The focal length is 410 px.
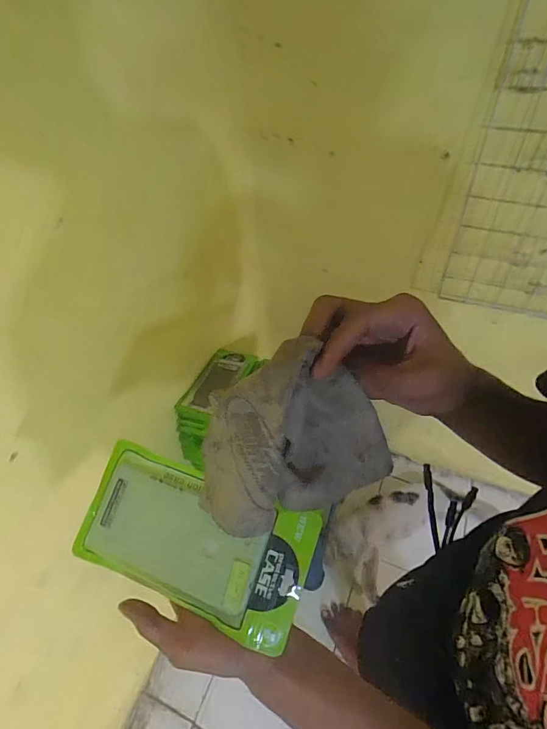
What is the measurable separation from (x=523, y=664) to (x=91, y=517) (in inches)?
14.73

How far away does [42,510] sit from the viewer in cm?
61.7

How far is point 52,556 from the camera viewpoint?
659 mm

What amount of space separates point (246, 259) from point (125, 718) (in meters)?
1.315

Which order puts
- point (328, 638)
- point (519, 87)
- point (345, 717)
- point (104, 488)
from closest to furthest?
point (345, 717) < point (104, 488) < point (519, 87) < point (328, 638)

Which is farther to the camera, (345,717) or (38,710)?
(38,710)

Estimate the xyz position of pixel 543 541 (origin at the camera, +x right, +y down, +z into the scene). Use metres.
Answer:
(0.202, 0.132, 0.305)

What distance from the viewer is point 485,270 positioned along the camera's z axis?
0.862m

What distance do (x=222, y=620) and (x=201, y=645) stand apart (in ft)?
0.079

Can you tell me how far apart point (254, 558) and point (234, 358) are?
70.0 centimetres

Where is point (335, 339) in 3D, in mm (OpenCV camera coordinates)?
(39, -15, 255)

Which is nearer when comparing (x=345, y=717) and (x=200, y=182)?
(x=345, y=717)

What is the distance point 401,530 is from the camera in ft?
4.541

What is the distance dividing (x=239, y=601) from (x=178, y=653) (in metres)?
0.061

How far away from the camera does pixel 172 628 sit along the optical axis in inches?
13.11

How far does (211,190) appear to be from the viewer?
0.930m

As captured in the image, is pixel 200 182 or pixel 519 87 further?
pixel 200 182

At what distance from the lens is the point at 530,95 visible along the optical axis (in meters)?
0.627

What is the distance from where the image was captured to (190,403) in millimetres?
895

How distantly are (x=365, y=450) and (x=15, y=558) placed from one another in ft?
1.896

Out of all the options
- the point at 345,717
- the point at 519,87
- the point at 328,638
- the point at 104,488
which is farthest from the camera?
the point at 328,638

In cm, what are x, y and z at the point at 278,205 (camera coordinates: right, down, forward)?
(1.1, -38.7, 99.0)

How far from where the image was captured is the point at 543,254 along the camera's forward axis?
0.779 metres
